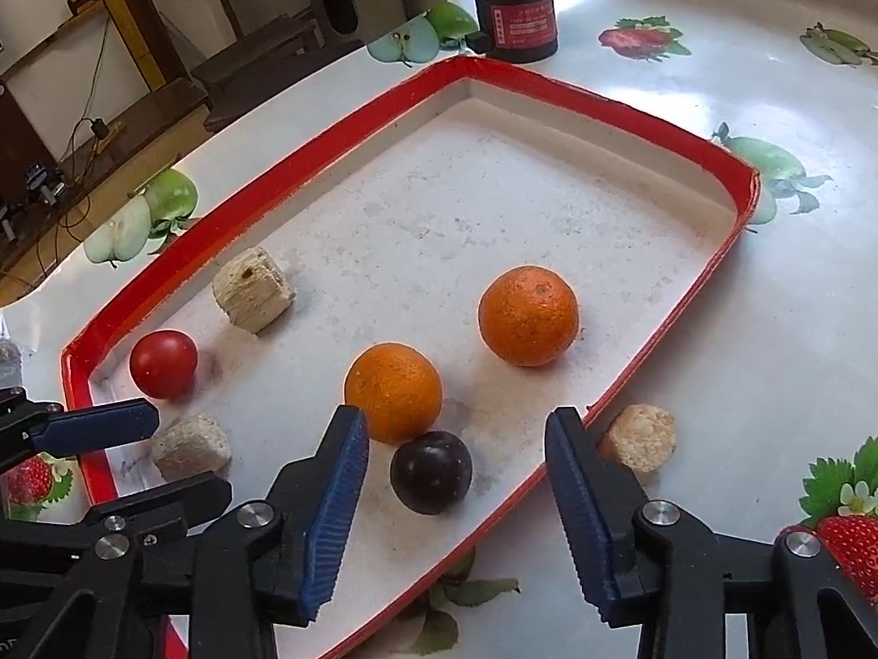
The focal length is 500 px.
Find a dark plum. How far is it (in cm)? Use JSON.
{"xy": [430, 473], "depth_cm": 14.5}
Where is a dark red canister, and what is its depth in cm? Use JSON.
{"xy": [515, 28], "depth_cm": 31.7}
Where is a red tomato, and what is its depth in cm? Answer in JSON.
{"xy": [164, 363], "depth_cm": 18.8}
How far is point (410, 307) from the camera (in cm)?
21.5
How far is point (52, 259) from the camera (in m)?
1.284
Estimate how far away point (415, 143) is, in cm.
29.0
